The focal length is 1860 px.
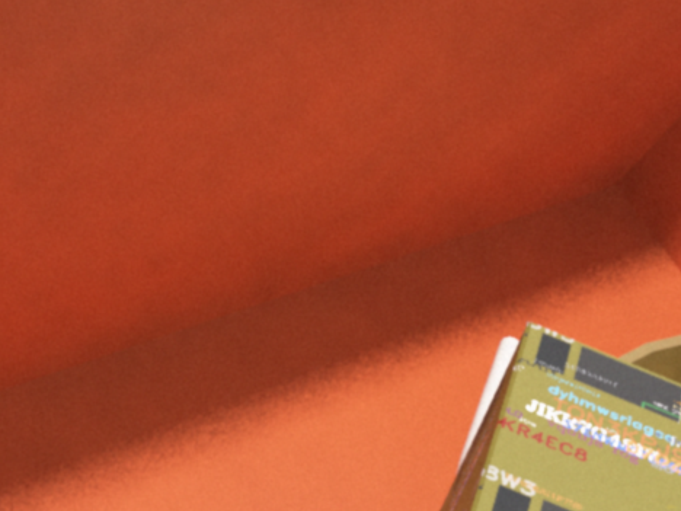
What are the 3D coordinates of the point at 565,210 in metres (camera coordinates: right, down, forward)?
(0.089, -0.018, 0.738)

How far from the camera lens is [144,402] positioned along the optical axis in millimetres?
583

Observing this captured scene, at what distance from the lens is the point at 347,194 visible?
590 millimetres

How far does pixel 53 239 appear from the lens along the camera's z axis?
489mm

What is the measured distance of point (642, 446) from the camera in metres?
0.36

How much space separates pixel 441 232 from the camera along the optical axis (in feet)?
2.23

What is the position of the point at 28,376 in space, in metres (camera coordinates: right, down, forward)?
(-0.095, 0.037, 0.563)

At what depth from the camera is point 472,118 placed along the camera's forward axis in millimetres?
598

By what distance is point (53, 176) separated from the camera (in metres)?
0.46

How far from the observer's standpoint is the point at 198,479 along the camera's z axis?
575 millimetres

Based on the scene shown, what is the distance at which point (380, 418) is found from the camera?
2.055 ft
